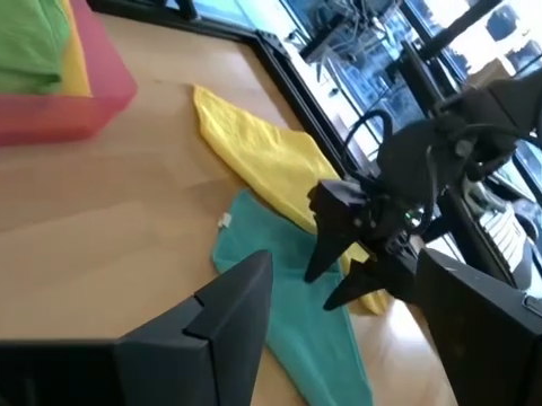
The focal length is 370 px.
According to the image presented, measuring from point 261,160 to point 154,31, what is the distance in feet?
0.747

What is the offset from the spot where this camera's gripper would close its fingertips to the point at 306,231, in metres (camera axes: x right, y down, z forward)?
(0.027, 0.018, 0.373)

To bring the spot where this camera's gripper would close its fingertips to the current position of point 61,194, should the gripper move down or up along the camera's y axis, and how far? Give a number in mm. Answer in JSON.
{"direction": "up", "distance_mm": 27}

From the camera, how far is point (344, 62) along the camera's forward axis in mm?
2805

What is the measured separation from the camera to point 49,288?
0.885 ft

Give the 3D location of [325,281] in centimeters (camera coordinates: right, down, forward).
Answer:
(6.9, 9.8, 45.3)

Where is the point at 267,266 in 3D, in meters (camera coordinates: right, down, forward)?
(-0.001, 0.017, 0.096)

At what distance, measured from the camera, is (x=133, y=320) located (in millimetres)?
294

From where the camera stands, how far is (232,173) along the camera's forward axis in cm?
46.2

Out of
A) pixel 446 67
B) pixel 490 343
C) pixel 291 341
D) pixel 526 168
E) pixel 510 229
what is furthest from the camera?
pixel 526 168

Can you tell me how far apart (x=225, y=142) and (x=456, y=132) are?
10.80 inches

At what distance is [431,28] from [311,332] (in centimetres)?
323.5

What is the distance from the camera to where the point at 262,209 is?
0.457m

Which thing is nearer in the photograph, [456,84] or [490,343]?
[490,343]

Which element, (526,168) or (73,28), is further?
(526,168)

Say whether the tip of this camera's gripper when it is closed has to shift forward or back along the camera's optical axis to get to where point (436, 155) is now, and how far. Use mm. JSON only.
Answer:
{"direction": "forward", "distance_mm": 184}

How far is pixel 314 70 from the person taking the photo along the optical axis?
2691 mm

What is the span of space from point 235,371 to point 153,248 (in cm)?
28.2

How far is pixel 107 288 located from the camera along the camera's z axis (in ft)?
0.966

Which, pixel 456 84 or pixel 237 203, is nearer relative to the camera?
pixel 237 203

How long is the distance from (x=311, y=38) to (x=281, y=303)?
2207mm

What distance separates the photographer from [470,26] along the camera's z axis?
38.05 inches

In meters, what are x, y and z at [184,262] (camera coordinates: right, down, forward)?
(-0.080, 0.056, 0.351)

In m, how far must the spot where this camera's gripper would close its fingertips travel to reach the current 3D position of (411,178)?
0.222

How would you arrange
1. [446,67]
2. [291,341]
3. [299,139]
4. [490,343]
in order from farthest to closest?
[446,67] → [299,139] → [291,341] → [490,343]

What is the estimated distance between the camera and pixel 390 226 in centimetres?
34.7

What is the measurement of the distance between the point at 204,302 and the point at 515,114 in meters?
0.384
